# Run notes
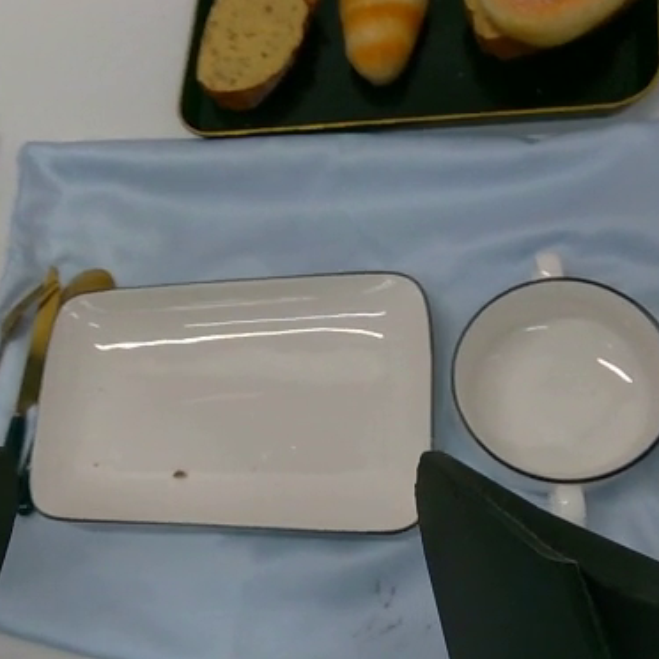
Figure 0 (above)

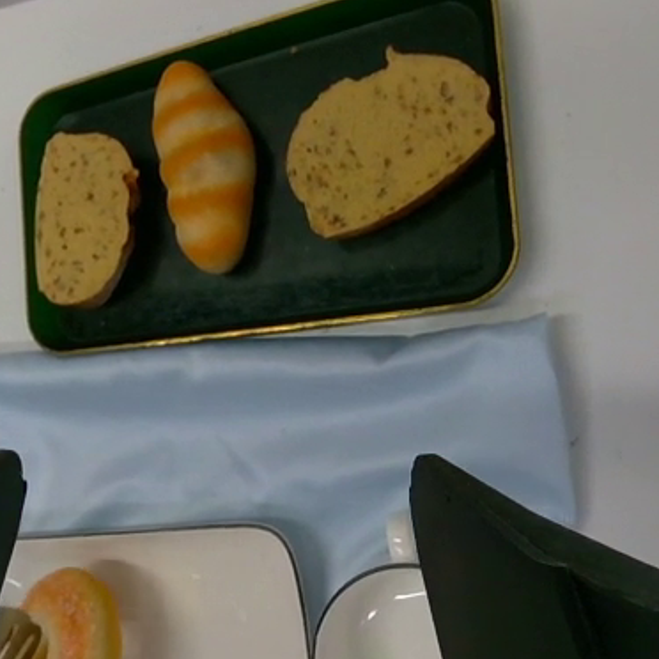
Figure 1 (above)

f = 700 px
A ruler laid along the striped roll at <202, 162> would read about 0.13 m.
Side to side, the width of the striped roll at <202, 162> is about 0.06 m.
